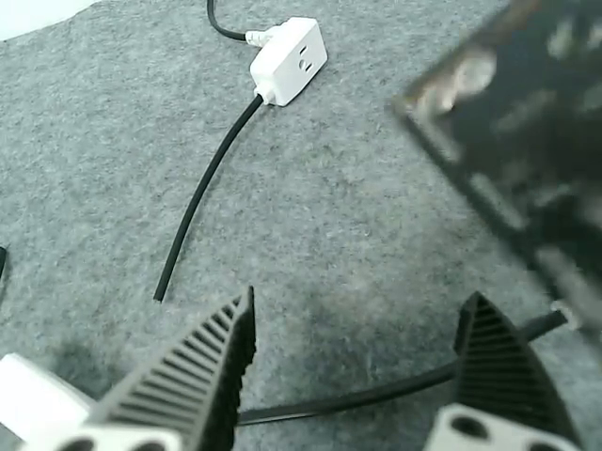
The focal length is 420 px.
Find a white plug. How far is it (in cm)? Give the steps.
Location: (292, 58)
Opposite edges: (257, 94), (317, 25)
Size in the image = √((317 - 257)² + (94 - 25)²) = 91 px
Actual size ≈ 5.7 cm
Distance = focal length · actual size / size in the image = 420 · 5.7 / 91 = 26.3 cm
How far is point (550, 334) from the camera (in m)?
0.166
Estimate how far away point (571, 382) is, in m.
0.155
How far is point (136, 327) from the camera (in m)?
0.202
